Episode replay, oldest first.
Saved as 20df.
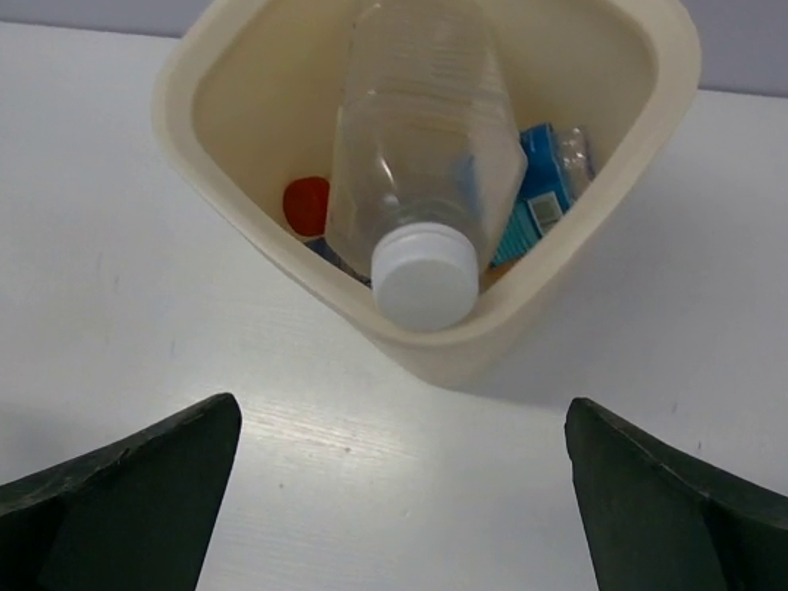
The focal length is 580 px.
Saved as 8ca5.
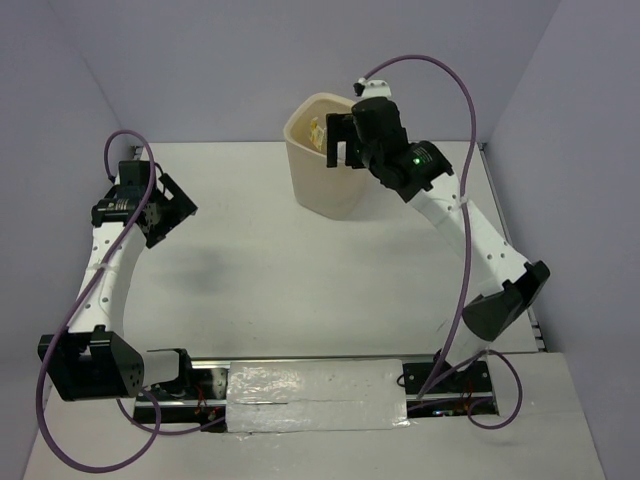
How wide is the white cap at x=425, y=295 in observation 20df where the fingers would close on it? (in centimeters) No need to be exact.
4 centimeters
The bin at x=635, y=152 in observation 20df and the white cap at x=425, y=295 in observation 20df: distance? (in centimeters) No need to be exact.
11 centimeters
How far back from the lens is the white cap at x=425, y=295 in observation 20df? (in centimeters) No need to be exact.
21 centimeters
